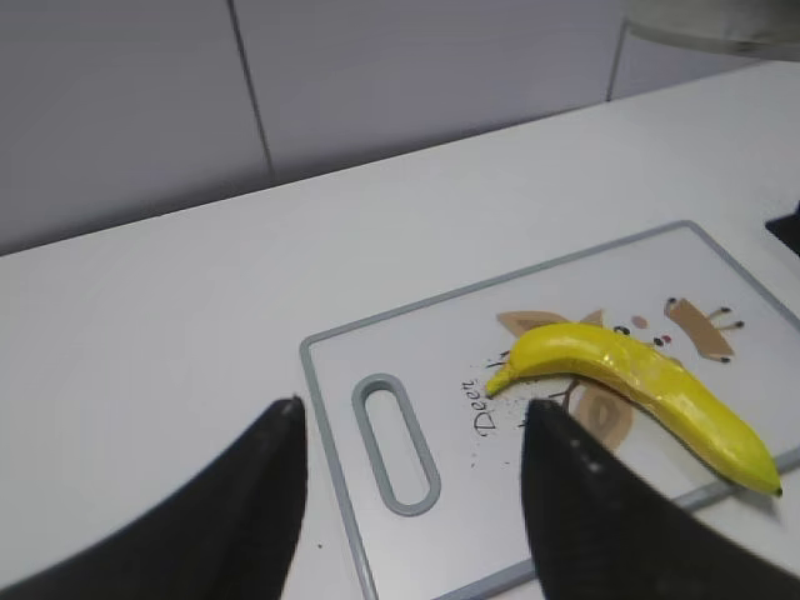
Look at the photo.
1. Where would the handle be in the camera's coordinate system (x forward, y right, z up)? Give x, y, z in mm.
(463, -18, -75)
2. Write the position of the banana relative to the camera as x, y, z, in mm, using the axes x forward, y right, z up.
(427, 128, -48)
